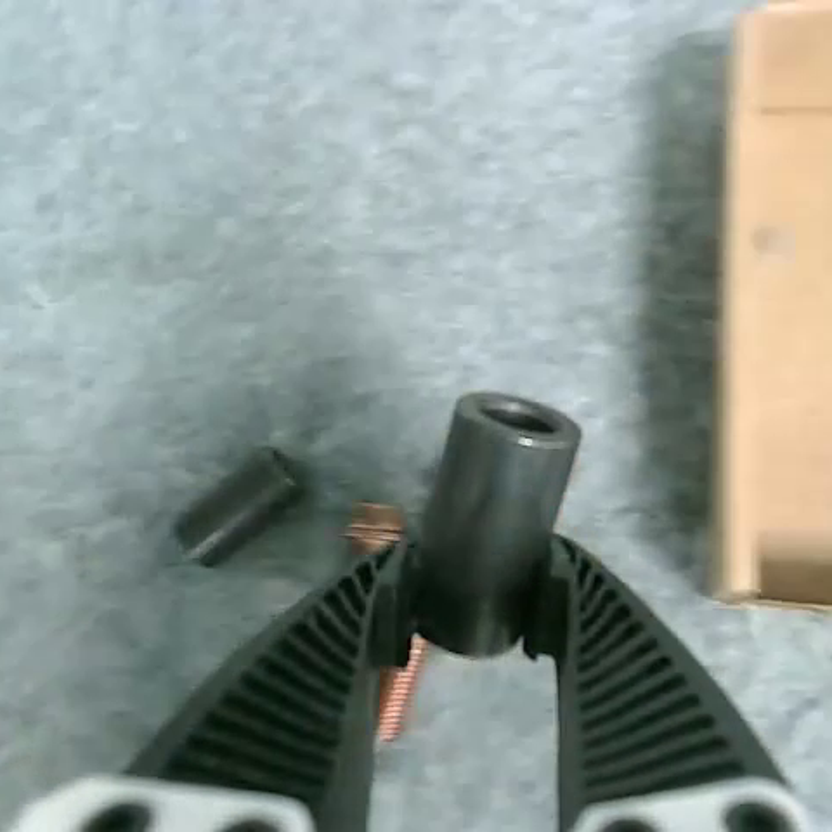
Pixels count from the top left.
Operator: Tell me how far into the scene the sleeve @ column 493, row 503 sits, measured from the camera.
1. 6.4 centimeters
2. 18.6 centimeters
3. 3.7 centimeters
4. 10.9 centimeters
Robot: 4. 10.9 centimeters
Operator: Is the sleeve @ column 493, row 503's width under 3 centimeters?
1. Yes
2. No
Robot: 1. Yes
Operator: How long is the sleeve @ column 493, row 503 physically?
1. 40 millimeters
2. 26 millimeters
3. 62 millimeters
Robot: 1. 40 millimeters
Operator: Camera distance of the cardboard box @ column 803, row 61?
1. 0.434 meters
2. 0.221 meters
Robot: 2. 0.221 meters
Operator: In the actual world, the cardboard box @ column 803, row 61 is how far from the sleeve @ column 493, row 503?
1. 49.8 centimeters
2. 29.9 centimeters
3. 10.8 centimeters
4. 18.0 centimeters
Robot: 4. 18.0 centimeters
